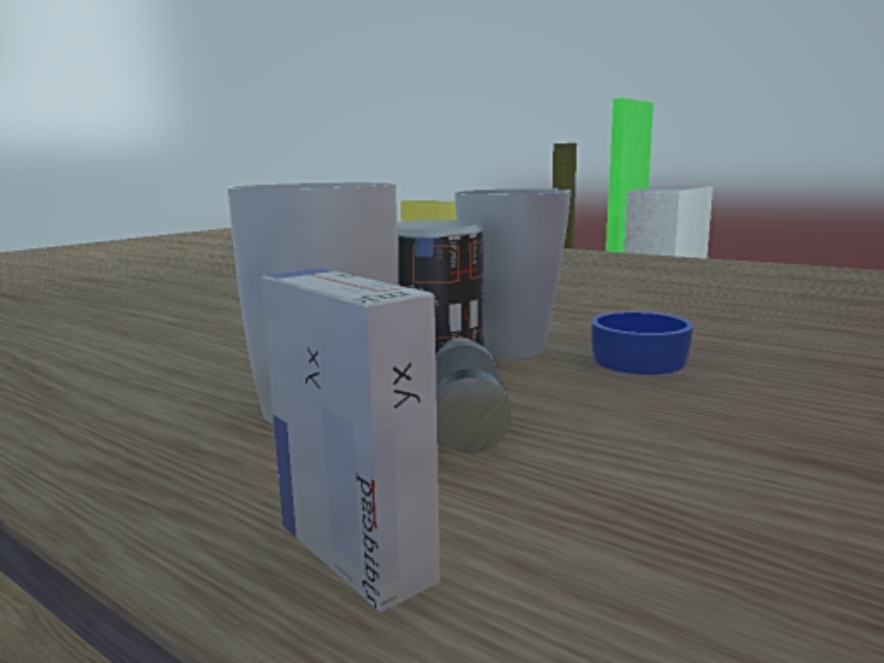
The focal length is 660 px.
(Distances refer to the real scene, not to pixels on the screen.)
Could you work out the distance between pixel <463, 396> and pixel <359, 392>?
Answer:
About 138 mm
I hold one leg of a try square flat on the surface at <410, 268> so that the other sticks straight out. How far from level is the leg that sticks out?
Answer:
About 0 deg
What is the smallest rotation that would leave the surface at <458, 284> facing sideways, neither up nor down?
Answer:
About 0 deg
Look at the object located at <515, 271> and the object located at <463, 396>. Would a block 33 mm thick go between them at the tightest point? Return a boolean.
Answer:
True
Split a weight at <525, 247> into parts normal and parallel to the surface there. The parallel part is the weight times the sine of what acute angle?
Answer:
About 83 deg
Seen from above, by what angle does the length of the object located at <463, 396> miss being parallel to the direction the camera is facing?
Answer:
About 1 deg
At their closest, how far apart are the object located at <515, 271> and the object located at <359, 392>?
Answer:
About 234 mm
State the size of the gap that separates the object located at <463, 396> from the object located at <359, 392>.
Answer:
About 69 mm
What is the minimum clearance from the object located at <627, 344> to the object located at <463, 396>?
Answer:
About 100 mm
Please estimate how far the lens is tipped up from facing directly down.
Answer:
About 76 deg
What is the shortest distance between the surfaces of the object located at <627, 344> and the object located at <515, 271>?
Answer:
About 33 mm
